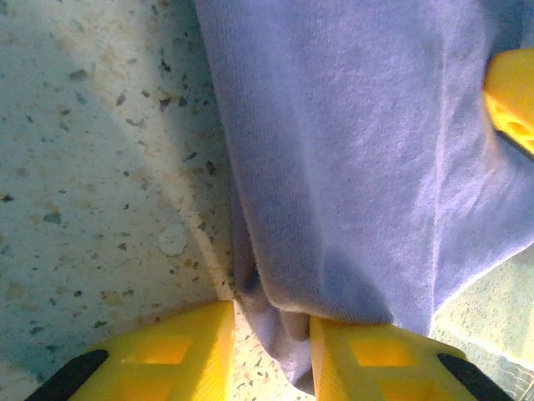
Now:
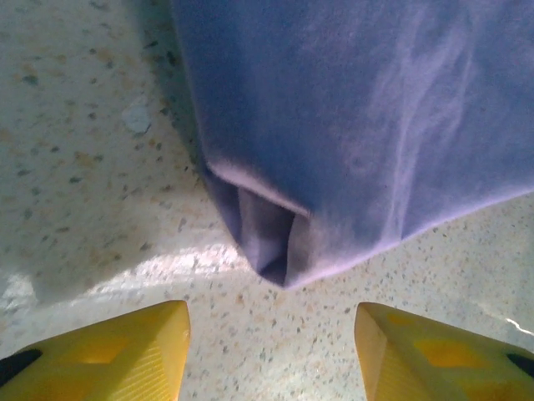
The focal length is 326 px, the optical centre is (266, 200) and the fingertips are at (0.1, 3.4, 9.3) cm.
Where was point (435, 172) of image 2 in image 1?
[455, 248]
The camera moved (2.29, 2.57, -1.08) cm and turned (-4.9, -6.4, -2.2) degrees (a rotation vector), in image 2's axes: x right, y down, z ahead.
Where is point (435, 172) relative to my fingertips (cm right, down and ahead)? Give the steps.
Match in image 1: (455, 248)
Lens distortion: small
With the camera's turn undone = (455, 248) rotated by (4.9, 6.4, 2.2) degrees = (503, 231)
Disparity in x = 503 - 435 = 68 px
Pixels from centre = 503 - 266 = 237 px
Depth = (focal length * move right - pixels from centre * move ahead) / disparity = (326 * 2.29 - 237 * (-1.08)) / 68 = (746.54 - (-255.96)) / 68 = 1002.5 / 68 = 14.7 cm
Right of the camera = (x - centre x) * depth / focal length = (435 - 266) * 14.7 / 326 = 7.6 cm
Down from the camera = (y - centre y) * depth / focal length = (172 - 200) * 14.7 / 326 = -1.3 cm
From the fingertips = (right, down, depth) - fingertips = (7.6, -1.3, 14.7) - (0.1, 3.4, 9.3) = (7.5, -4.7, 5.4) cm
Is that point where the fingertips would close? no
